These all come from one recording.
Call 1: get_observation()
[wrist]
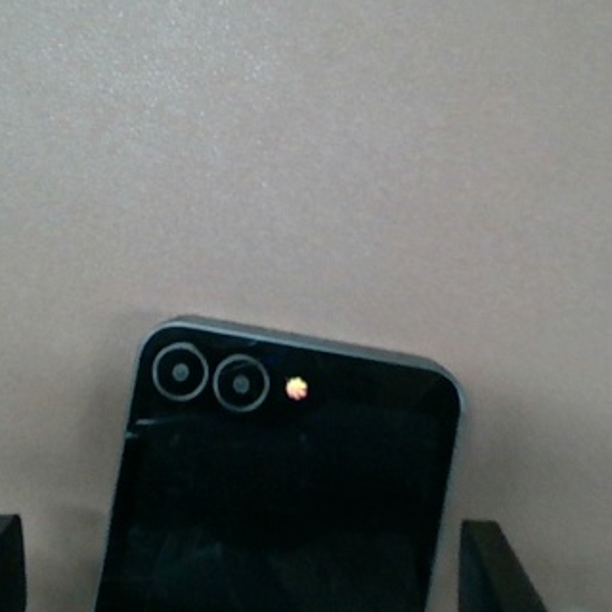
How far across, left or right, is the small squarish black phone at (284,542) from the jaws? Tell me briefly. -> Best guess: 0.8 centimeters right.
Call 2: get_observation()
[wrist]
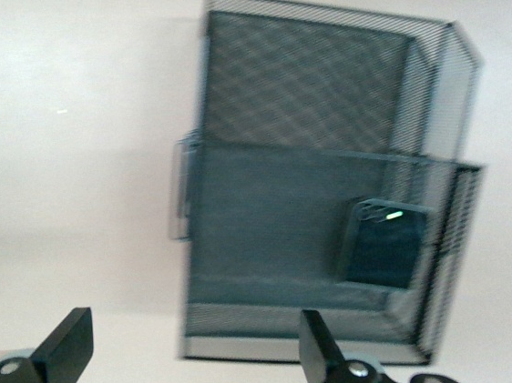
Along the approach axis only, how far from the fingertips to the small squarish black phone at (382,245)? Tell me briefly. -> 15.2 centimeters along the approach axis.
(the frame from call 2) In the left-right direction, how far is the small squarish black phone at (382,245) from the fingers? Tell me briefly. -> About 15.6 centimeters right.
